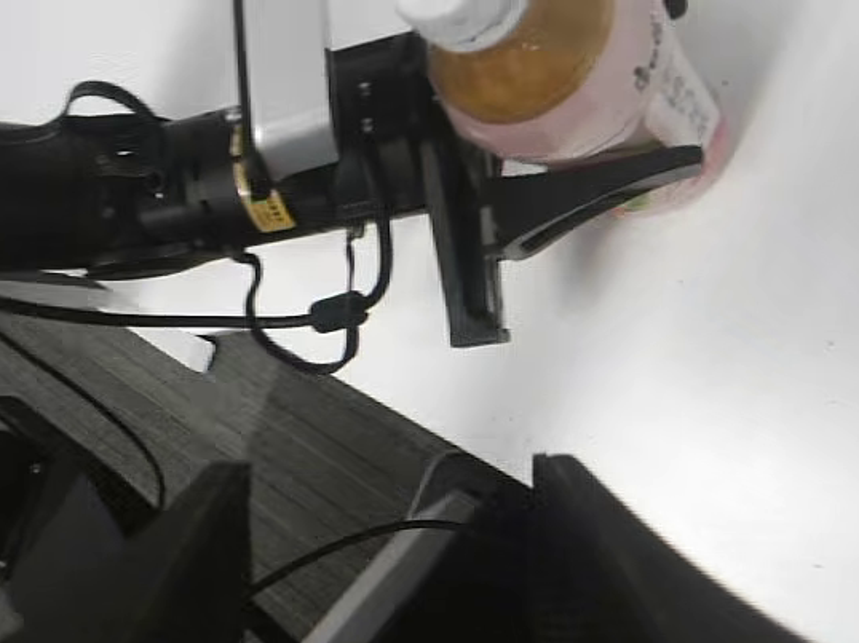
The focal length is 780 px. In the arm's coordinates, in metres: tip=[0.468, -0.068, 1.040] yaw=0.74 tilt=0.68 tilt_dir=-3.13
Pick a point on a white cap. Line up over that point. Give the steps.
White cap: at (455, 24)
Spot straight below the gripper: (690, 413)
Offset right in the image ≈ -0.014 m
Offset up in the image ≈ 0.100 m
Image right, in the arm's axes = (cos(yaw), sin(yaw)) = (cos(0.74), sin(0.74)) = (0.738, 0.674)
Image up, in the arm's axes = (-sin(yaw), cos(yaw)) = (-0.674, 0.738)
Move = offset right × image right + offset up × image up = -0.014 × (0.738, 0.674) + 0.100 × (-0.674, 0.738) = (-0.078, 0.064) m
Goal = tip + move = (0.468, -0.068) + (-0.078, 0.064) = (0.390, -0.004) m
Length of the move = √((-0.078)² + 0.064²) = 0.101 m
Lined up already (within 0.02 m)? 0.101 ≥ 0.02, so no
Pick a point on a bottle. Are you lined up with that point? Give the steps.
Bottle: at (556, 83)
Spot straight below the gripper: (690, 413)
Offset right in the image ≈ -0.004 m
Offset up in the image ≈ 0.097 m
Image right, in the arm's axes = (cos(yaw), sin(yaw)) = (cos(0.74), sin(0.74)) = (0.738, 0.674)
Image up, in the arm's axes = (-sin(yaw), cos(yaw)) = (-0.674, 0.738)
Move = offset right × image right + offset up × image up = -0.004 × (0.738, 0.674) + 0.097 × (-0.674, 0.738) = (-0.068, 0.069) m
Goal = tip + move = (0.468, -0.068) + (-0.068, 0.069) = (0.400, 0.001) m
Length of the move = √((-0.068)² + 0.069²) = 0.097 m
Lined up (within 0.02 m)? 0.097 ≥ 0.02, so no
